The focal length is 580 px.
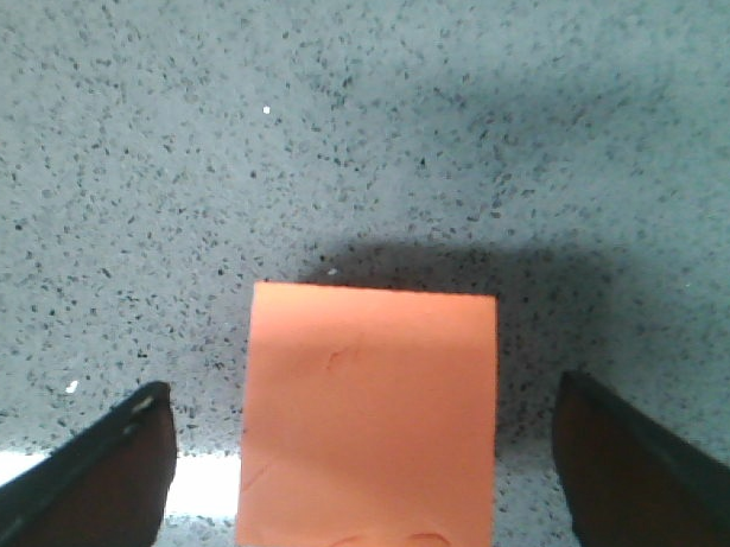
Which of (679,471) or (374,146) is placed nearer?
(679,471)

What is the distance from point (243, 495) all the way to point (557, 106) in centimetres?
16.8

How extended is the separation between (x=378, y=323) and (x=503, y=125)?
10.6 centimetres

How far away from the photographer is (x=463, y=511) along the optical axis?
0.141m

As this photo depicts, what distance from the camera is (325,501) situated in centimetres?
13.9

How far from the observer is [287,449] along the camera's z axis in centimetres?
14.0

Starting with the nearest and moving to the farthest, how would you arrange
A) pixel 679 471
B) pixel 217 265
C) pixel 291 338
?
1. pixel 679 471
2. pixel 291 338
3. pixel 217 265

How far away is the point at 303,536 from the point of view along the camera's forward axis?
13.8cm

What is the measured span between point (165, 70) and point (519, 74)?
12.8 centimetres

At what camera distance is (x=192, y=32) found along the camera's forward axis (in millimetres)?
211

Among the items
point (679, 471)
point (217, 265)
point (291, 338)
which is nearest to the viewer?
point (679, 471)

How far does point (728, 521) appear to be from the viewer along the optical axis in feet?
0.221

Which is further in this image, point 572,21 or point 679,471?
point 572,21

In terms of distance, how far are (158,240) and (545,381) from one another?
0.469 ft

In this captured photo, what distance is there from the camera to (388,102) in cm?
21.1

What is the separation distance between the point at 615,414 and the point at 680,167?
153 mm

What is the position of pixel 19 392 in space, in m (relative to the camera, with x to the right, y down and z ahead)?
(-0.115, 0.039, 0.197)

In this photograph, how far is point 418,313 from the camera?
14.5cm

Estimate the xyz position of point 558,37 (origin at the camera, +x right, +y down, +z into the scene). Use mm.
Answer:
(72, -87, 216)

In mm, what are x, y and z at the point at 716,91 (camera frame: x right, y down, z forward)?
(130, -67, 217)

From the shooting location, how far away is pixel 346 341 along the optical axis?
14.3 cm

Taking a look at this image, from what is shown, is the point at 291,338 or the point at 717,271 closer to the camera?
the point at 291,338

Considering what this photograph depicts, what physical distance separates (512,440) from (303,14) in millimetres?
169
